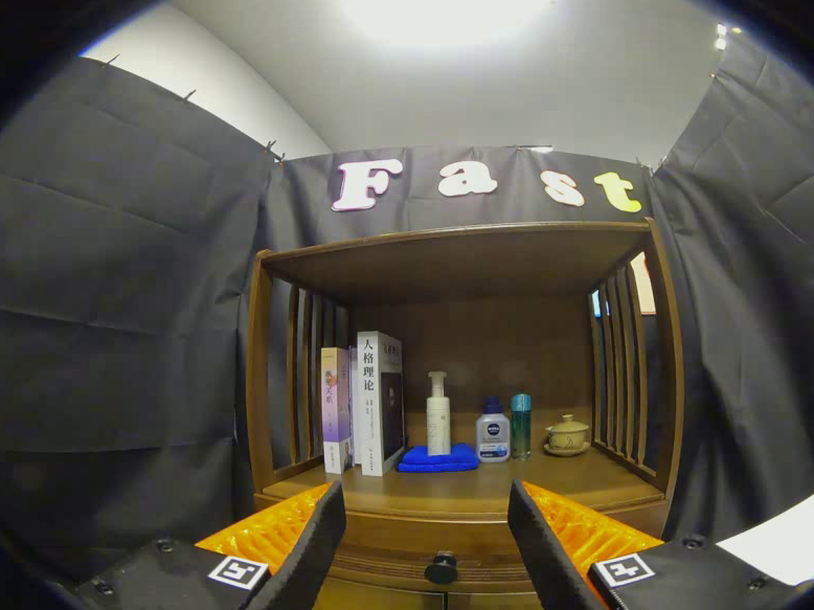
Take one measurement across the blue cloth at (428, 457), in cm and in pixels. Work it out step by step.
Actual size ≈ 12.6 cm
Edges: (401, 459), (477, 455)
Size in pixels = √((477 − 401)² + (459 − 455)²) = 76 px
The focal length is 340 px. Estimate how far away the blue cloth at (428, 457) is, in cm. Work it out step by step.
Distance from the camera = focal length × actual size / size in pixels = 340 × 12.6 / 76 = 56.4 cm
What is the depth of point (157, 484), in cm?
62.2
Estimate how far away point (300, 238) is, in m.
1.206
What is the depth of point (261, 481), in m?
0.409
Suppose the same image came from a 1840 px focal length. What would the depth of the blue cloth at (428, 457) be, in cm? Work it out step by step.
Distance from the camera = focal length × actual size / size in pixels = 1840 × 12.6 / 76 = 305.1 cm
